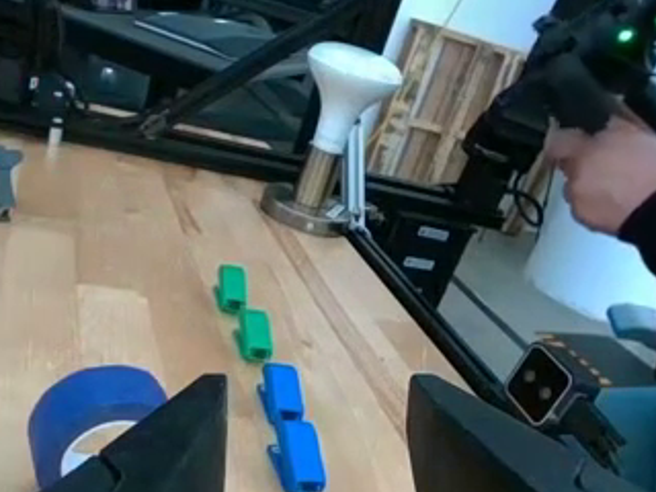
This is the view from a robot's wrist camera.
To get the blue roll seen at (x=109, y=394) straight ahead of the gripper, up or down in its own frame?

It's down in the gripper's frame.

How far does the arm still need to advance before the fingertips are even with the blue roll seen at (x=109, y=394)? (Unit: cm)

Close to 12.4cm.

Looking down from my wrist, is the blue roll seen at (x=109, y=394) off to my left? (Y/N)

Y.

